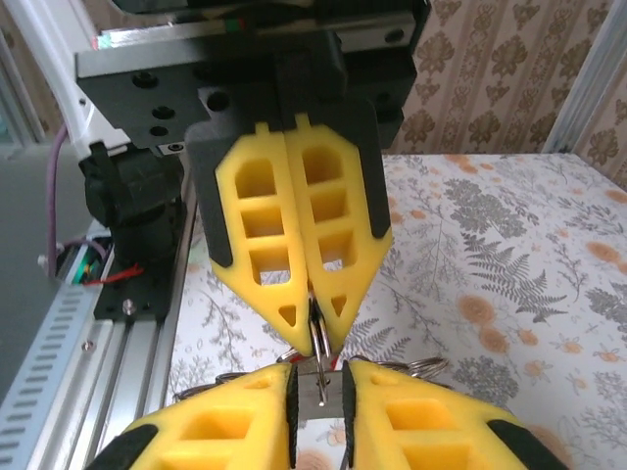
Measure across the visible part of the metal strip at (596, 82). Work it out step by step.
Actual span: about 5.5 cm
Endpoints: (579, 74), (606, 87)
Span in pixels = sqrt((606 - 579)^2 + (87 - 74)^2) = 30 px
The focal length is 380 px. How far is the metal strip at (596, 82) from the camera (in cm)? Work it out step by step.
Distance = focal length * actual span / span in pixels = 380 * 5.5 / 30 = 69.7 cm
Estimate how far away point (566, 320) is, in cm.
41.8
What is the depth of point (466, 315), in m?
0.416
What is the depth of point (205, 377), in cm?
34.4
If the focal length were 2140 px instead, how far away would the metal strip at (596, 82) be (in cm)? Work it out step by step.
Distance = focal length * actual span / span in pixels = 2140 * 5.5 / 30 = 392.3 cm
